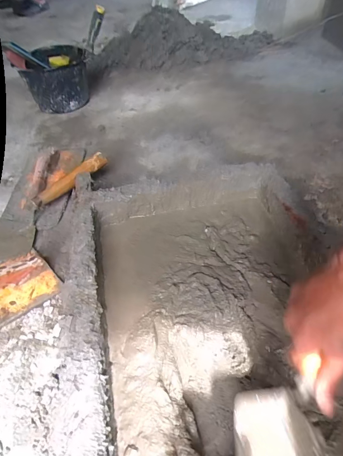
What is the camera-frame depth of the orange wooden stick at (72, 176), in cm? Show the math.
Opposite edges: (37, 204), (104, 156)
Physical size parallel to the image plane: about 19.7 cm
Size in pixels = sqrt((104 - 37)^2 + (204 - 156)^2) = 82 px
Focal length: about 310 px
Distance = focal length * physical size / size in pixels = 310 * 19.7 / 82 = 74.5 cm
